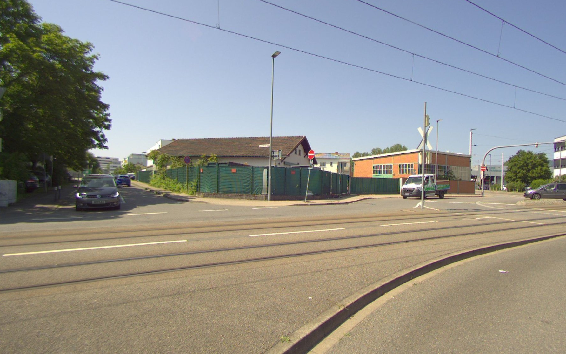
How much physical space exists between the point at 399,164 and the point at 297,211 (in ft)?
111

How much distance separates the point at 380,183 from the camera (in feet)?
119

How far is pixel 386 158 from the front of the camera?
151 feet

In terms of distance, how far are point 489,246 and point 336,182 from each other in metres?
22.1

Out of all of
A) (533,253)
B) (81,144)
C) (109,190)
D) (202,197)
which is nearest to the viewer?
(533,253)

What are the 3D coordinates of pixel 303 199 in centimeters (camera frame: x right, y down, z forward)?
(129, 137, 1979)

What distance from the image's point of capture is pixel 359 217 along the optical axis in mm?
11438

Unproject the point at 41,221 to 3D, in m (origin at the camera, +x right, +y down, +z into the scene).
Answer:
(-7.19, 1.29, 9.54)

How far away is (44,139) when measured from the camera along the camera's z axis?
21.3 metres

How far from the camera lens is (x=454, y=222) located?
10530 mm

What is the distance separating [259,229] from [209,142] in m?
39.4

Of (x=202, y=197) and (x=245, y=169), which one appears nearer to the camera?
(x=202, y=197)

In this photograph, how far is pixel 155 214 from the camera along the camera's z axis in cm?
1201

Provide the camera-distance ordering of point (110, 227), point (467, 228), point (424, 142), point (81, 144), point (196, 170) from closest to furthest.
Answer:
point (110, 227), point (467, 228), point (424, 142), point (196, 170), point (81, 144)

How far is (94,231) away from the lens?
24.3 feet

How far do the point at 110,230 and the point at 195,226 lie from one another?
78.4 inches

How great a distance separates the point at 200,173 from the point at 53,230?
15092mm

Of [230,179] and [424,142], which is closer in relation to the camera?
[424,142]

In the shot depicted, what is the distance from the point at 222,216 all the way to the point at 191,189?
512 inches

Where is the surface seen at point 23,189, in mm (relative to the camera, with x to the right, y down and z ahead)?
(-15690, 730, 19436)

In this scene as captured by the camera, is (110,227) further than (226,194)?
No

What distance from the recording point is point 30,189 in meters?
21.4

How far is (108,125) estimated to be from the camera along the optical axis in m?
30.6
